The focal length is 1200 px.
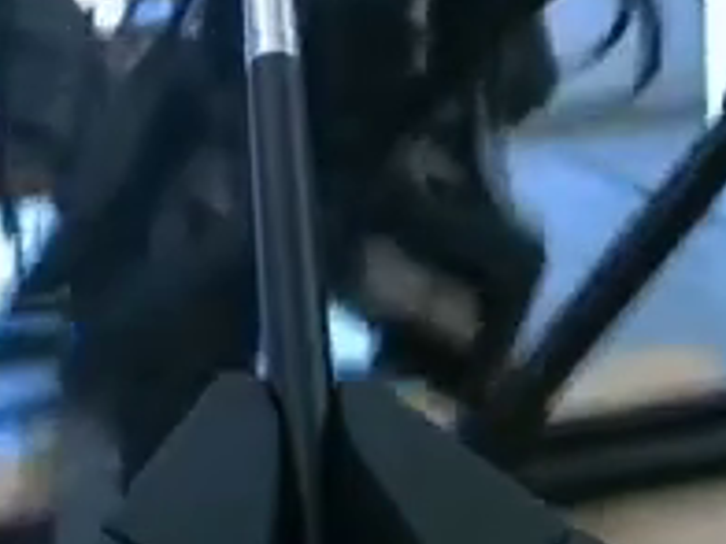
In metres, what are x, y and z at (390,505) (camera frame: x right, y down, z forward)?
(0.002, 0.016, 0.083)

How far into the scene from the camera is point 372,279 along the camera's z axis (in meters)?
0.318

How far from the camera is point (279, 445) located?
91 mm

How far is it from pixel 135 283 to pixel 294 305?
24.0 cm

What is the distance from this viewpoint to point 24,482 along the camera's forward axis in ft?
2.255

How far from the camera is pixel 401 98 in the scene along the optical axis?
35.4cm

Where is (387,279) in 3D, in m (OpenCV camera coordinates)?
(0.005, 0.002, 0.318)

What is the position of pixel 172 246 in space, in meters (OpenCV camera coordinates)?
(-0.054, -0.007, 0.336)

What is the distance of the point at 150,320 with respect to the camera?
0.340 meters

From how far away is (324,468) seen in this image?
9.6cm

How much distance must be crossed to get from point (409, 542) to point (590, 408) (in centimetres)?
64.0

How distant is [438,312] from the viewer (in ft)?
1.052

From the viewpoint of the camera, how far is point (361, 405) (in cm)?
9.9

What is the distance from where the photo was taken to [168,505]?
78 millimetres
